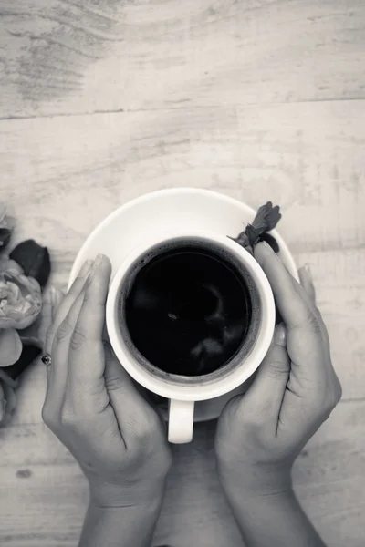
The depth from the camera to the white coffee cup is 50.5 cm.
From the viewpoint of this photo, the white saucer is 53.0 cm away.
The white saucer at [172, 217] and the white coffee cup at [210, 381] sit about 11.3 cm from each other.
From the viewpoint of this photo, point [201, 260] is 51.7 cm away.
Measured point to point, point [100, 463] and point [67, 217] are 18.4 cm apart.
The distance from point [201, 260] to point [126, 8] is 21.3 cm.
